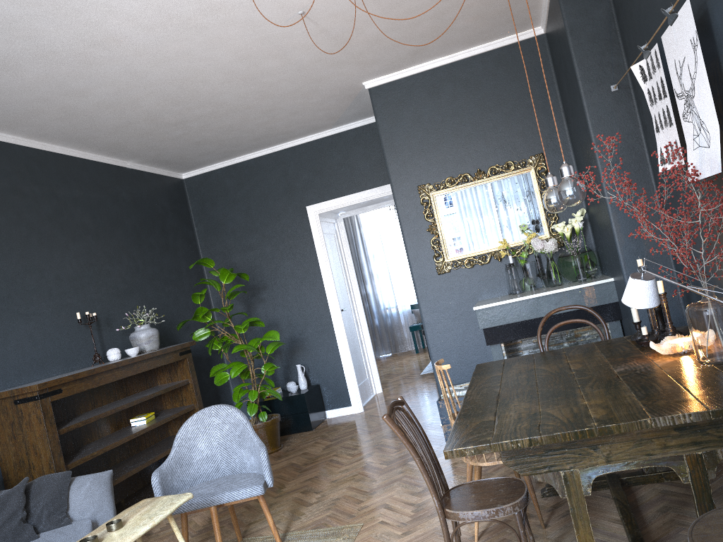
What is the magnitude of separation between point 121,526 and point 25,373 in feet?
7.25

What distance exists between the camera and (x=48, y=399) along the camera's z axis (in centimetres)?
394

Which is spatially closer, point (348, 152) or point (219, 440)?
point (219, 440)

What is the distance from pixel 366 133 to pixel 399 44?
1.92 m

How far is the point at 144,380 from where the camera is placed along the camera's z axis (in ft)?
18.1

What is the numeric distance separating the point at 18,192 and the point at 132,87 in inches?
48.7

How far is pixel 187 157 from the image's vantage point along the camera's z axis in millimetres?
6434

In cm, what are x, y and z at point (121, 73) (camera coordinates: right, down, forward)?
(-155, -134, 406)

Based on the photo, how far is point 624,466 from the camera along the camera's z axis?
208cm

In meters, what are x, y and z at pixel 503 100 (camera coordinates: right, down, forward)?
(1.15, -1.47, 5.09)

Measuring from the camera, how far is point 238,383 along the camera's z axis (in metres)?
7.05

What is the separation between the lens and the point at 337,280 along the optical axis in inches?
281

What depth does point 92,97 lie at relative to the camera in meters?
4.32

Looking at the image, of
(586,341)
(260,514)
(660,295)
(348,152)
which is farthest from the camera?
(348,152)

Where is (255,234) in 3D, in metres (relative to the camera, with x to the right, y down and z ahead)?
(-1.16, -0.51, 6.91)

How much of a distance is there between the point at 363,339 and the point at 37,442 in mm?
4222

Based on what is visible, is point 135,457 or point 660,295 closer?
point 660,295

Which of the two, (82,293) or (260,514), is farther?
(82,293)

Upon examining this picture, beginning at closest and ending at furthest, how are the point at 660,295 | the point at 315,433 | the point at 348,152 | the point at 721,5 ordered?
the point at 721,5
the point at 660,295
the point at 315,433
the point at 348,152

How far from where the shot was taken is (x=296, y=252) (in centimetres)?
680

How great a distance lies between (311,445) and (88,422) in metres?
2.06

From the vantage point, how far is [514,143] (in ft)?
16.7

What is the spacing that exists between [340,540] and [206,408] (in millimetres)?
1092
